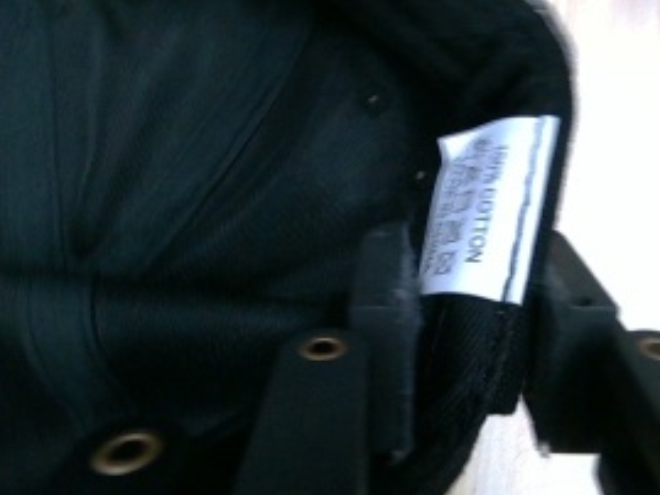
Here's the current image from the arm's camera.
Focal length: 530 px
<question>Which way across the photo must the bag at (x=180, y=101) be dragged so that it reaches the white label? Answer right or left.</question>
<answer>right</answer>
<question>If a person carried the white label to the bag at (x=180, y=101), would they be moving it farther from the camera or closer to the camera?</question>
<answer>farther</answer>
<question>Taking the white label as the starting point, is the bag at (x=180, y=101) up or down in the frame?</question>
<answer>up</answer>
